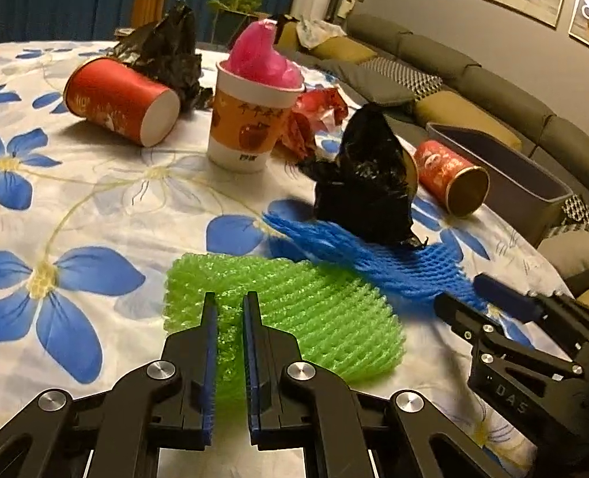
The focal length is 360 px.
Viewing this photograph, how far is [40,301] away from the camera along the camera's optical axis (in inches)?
5.24

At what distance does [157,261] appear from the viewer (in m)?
0.182

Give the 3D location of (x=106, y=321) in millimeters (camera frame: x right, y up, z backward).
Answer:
(-85, -40, -143)

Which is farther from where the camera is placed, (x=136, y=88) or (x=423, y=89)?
(x=423, y=89)

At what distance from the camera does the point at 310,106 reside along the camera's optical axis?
0.319 meters

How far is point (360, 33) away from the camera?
2.608m

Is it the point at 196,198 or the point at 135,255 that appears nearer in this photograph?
the point at 135,255

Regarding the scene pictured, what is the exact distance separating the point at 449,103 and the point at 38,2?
10.867ft

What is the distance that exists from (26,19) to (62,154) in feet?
10.687

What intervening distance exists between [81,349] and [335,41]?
2.869m

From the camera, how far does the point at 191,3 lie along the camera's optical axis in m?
2.630

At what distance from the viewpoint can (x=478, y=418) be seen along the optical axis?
17.0 centimetres

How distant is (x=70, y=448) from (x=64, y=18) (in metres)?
3.441

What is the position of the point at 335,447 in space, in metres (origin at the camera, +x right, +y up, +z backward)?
(0.009, -0.038, -0.056)

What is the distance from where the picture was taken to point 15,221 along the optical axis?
16.0 cm

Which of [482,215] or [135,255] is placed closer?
[135,255]

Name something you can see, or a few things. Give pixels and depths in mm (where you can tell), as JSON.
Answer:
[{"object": "tipped red cup", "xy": [120, 102], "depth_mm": 235}, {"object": "green foam net", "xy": [282, 312]}]

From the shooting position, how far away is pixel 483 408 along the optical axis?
177 millimetres
